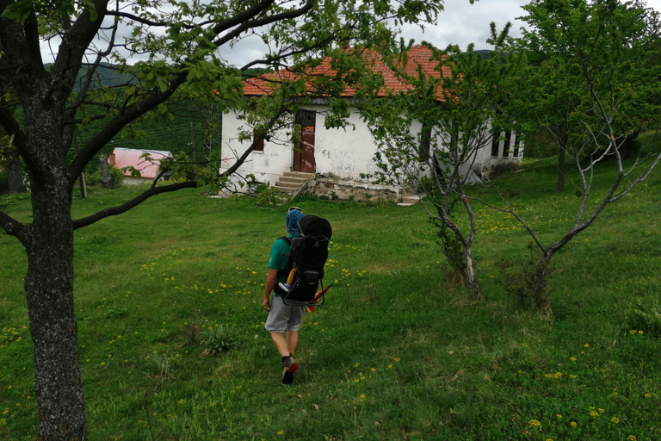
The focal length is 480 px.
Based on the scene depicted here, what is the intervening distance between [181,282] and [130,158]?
52467 millimetres

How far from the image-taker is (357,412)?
162 inches

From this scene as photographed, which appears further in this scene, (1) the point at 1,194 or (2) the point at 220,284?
(1) the point at 1,194

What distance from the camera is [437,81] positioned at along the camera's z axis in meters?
6.97

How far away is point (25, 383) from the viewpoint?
589 centimetres

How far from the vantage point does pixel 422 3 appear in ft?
17.0

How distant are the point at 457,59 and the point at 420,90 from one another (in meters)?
0.67

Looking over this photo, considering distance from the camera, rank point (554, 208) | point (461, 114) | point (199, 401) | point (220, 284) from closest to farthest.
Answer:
point (199, 401), point (461, 114), point (220, 284), point (554, 208)

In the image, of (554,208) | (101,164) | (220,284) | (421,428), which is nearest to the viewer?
(421,428)

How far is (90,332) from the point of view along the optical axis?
7324mm

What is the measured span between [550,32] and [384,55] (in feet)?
52.7

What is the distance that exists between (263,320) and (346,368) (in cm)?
241

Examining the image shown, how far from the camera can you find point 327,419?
408 cm

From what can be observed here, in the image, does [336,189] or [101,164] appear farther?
[101,164]

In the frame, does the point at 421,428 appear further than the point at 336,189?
No

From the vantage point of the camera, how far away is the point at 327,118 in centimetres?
570

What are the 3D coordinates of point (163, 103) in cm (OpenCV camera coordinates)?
(-166, -115, 475)

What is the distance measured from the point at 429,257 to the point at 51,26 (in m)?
7.81

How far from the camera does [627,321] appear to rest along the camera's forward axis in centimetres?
501

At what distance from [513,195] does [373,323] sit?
40.6 feet

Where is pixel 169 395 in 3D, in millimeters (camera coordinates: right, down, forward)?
(-1723, 1870, 5125)

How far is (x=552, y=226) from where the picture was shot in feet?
38.9

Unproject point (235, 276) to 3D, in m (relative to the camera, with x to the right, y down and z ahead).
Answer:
(-1.95, 1.15, 9.83)
